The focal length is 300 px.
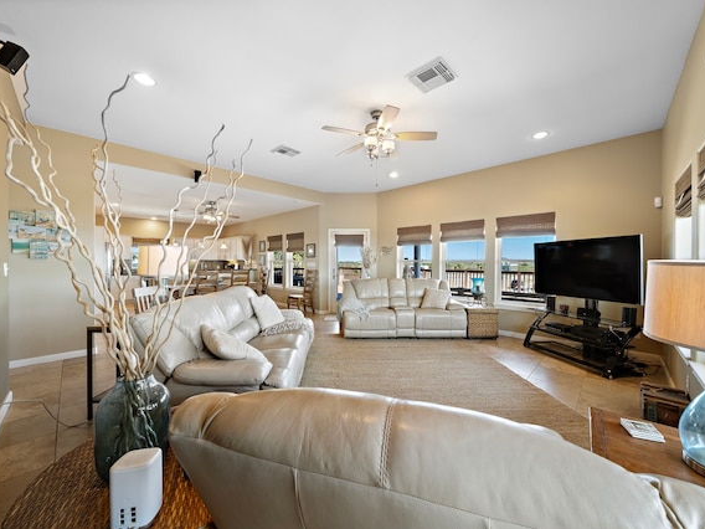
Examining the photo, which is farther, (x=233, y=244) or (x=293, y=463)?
(x=233, y=244)

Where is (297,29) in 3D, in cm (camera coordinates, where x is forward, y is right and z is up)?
(213, -39, 166)

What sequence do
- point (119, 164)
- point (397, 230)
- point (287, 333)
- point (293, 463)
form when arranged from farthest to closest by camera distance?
1. point (397, 230)
2. point (119, 164)
3. point (287, 333)
4. point (293, 463)

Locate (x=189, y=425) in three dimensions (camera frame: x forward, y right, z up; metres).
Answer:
(0.62, -0.34, -0.33)

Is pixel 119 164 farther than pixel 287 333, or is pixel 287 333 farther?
pixel 119 164

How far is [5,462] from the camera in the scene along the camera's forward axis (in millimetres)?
1892

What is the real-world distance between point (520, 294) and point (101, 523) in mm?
5533

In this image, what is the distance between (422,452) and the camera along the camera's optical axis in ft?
1.51

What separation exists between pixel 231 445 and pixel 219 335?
190cm

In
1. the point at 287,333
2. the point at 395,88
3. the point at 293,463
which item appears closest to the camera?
the point at 293,463

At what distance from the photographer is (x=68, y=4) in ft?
6.33

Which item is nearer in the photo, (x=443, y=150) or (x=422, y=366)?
(x=422, y=366)

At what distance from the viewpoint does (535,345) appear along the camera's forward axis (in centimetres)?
427

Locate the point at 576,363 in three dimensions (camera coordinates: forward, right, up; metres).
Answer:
(3.63, 2.69, -1.19)

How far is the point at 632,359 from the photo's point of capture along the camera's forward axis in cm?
368

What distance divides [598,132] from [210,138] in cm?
490

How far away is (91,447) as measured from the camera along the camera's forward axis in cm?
106

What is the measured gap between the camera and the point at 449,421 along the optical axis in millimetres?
488

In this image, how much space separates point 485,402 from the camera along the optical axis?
271 centimetres

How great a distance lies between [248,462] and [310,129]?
3.75 m

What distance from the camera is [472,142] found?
4.07 m

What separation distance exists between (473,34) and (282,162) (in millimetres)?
3378

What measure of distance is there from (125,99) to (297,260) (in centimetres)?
547
